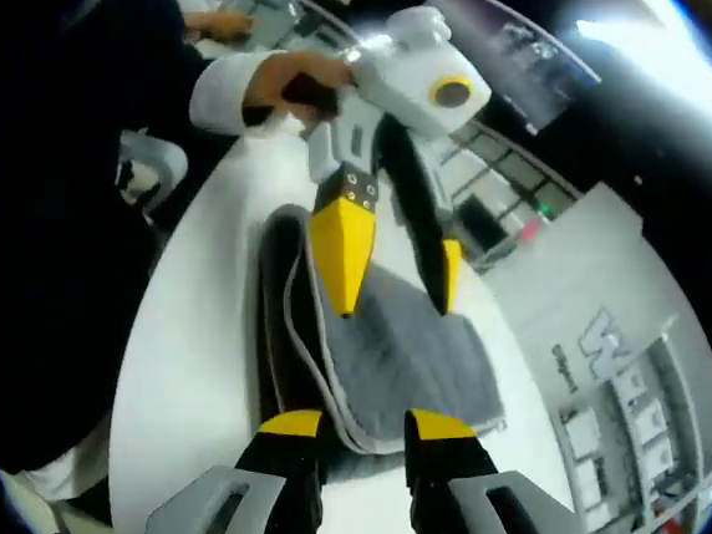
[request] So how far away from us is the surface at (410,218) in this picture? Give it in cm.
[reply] 17.1 cm
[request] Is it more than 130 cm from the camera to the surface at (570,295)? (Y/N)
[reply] Y
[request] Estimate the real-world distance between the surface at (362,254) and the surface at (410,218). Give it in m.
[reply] 0.069 m
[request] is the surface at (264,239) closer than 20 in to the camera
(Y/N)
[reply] Y
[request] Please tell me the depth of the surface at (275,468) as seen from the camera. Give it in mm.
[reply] 54 mm
